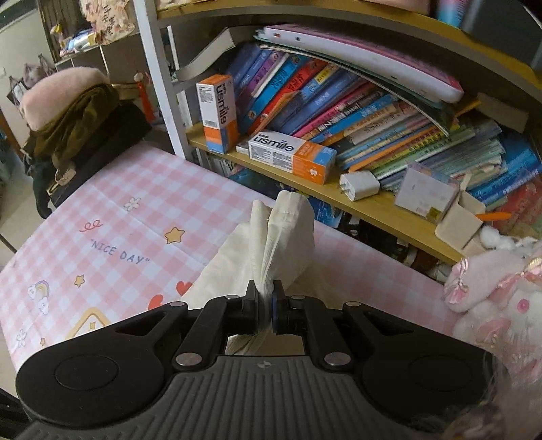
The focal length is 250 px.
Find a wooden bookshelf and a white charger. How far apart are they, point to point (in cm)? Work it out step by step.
Wooden bookshelf: at (373, 202), depth ≈ 37.1 cm
White charger: at (358, 185), depth ≈ 36.0 cm
Difference across the image ≈ 3.7 cm
Depth difference = 37.1 − 36.0 = 1.1 cm
Distance = √(difference across the image² + depth difference²) = √(3.7² + 1.1²) = 3.9 cm
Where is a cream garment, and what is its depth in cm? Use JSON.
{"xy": [280, 237], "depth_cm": 14.3}
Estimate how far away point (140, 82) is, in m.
0.480
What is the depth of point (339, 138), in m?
0.383
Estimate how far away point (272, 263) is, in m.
0.131
